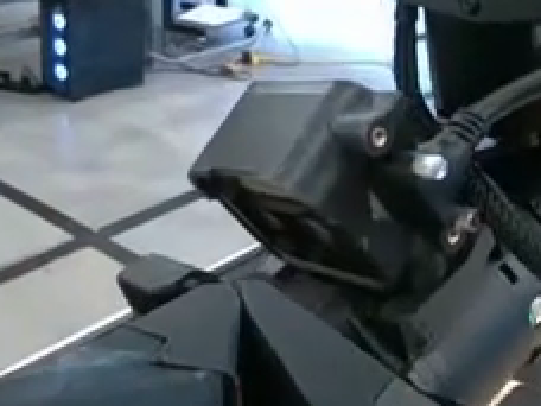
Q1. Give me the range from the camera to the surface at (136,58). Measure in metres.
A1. Around 3.643 m.

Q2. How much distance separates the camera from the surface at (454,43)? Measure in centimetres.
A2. Around 21.6 cm.

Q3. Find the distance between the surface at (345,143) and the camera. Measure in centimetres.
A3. Depth: 18.8 cm.

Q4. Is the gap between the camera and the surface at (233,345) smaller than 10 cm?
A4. yes

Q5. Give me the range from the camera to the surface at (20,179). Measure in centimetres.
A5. The depth is 265.2 cm.

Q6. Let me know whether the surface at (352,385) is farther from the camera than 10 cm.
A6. no

